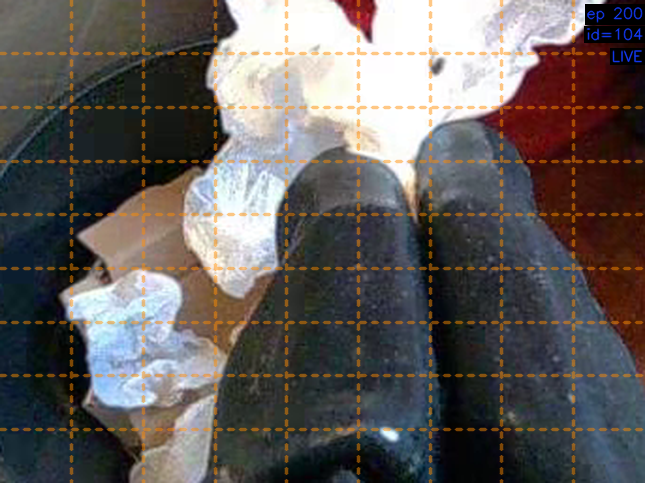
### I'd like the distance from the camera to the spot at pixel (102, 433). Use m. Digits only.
0.497

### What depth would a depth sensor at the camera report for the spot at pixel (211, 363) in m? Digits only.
0.501

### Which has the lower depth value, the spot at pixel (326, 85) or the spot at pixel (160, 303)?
spot at pixel (326, 85)

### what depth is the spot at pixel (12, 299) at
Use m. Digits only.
0.456

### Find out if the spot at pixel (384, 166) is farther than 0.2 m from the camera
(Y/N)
N

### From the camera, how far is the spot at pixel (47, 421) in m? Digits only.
0.463

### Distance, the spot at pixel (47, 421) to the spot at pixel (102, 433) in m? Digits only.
0.043

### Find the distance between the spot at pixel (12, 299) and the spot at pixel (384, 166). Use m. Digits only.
0.410

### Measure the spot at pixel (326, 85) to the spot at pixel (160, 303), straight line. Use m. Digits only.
0.386

